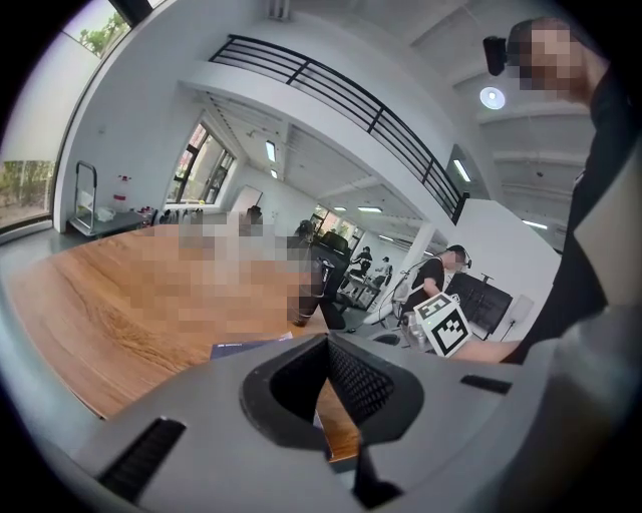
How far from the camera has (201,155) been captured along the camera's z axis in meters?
2.948

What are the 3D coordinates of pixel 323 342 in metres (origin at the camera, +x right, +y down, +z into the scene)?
(0.000, 0.058, 0.098)

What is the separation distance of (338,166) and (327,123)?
56.28 inches

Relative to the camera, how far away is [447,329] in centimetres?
16.7

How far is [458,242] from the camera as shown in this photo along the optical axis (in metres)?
2.856

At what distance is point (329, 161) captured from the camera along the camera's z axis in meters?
3.081

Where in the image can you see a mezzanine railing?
(341, 94)

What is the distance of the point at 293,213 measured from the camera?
5.330m

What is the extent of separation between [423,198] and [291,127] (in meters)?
2.812

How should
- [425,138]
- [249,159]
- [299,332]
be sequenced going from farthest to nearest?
[249,159], [425,138], [299,332]

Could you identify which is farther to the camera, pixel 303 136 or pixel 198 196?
pixel 198 196

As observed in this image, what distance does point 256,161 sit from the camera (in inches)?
186.72

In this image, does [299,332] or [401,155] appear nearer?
[299,332]

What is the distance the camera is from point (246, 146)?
13.342ft

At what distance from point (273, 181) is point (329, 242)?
4.525 meters

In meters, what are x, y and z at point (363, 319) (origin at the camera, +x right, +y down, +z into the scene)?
(0.751, 1.149, 2.717)

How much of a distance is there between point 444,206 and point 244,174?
6.450m

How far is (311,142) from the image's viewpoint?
101.58 inches
